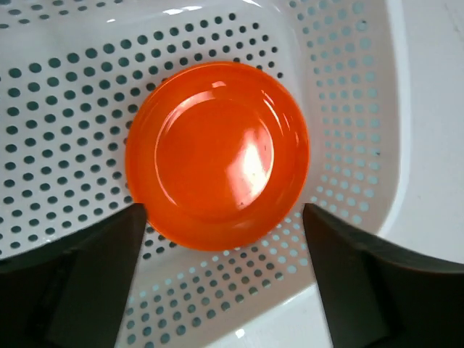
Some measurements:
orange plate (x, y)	217,154
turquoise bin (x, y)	Not in the image.
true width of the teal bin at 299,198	Not found.
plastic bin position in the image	348,109
